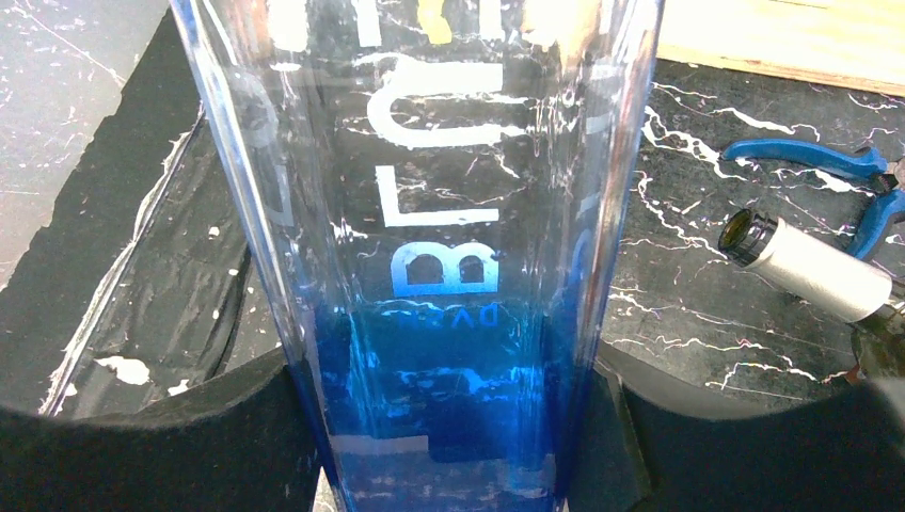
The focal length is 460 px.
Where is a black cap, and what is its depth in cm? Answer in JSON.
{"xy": [749, 229], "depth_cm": 21.8}
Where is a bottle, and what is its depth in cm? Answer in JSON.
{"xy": [843, 285], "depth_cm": 21.3}
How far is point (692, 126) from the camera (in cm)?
34.1
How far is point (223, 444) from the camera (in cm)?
6.5
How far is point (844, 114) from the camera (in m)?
0.36
